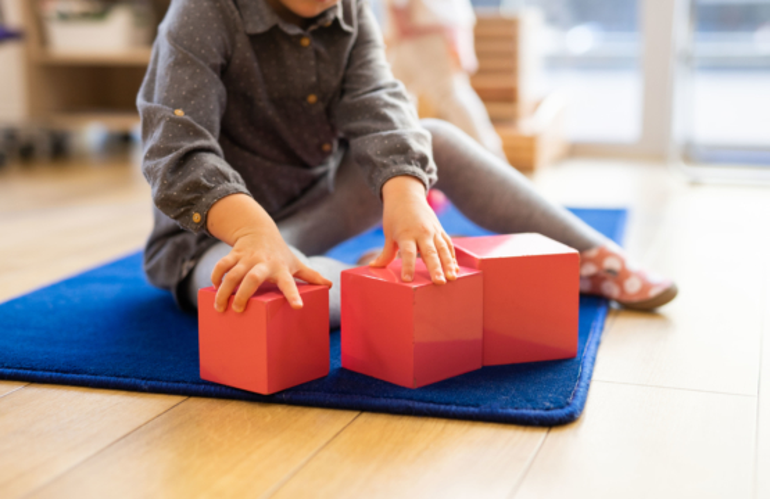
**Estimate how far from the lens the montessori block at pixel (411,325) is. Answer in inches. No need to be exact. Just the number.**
42

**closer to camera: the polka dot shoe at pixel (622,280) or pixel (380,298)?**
pixel (380,298)

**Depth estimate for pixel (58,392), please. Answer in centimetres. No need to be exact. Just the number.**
111

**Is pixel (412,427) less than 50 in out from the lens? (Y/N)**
Y

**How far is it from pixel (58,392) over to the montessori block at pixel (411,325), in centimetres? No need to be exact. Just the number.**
32

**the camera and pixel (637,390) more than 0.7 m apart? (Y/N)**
Y

